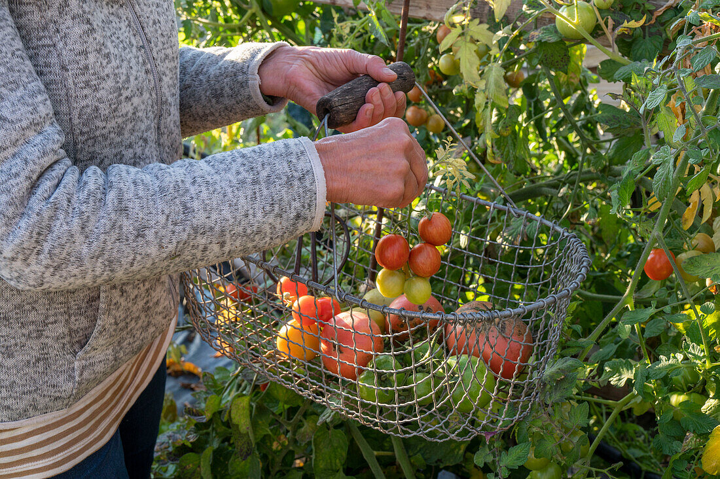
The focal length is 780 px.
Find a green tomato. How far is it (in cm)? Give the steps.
Location: (468, 383)
Opposite edges: (462, 354), (474, 408)
Span in the image = √((474 - 462)² + (408 - 354)²) = 55 px
Real span ≈ 6.0 cm
Depth = focal length · real span / span in the image = 780 · 6.0 / 55 = 85.1 cm
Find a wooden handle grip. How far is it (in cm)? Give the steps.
Location: (357, 93)
Opposite edges: (317, 116), (412, 69)
Span in the image = √((412 - 317)² + (116 - 69)²) = 106 px
Real span ≈ 11.9 cm
Depth = focal length · real span / span in the image = 780 · 11.9 / 106 = 87.6 cm
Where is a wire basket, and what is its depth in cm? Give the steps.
Location: (412, 337)
Opposite edges: (196, 323), (564, 312)
Span in the image = √((564 - 196)² + (323 - 312)²) = 368 px
Real span ≈ 43.9 cm
Depth = focal length · real span / span in the image = 780 · 43.9 / 368 = 93.0 cm
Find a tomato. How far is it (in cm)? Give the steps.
Location: (349, 343)
Opposite edges: (331, 372), (366, 315)
Span in the image = √((366 - 331)² + (372 - 315)²) = 67 px
Real span ≈ 7.7 cm
Depth = focal length · real span / span in the image = 780 · 7.7 / 67 = 89.6 cm
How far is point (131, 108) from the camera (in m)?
0.828
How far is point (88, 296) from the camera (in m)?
0.815
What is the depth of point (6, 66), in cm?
68.6
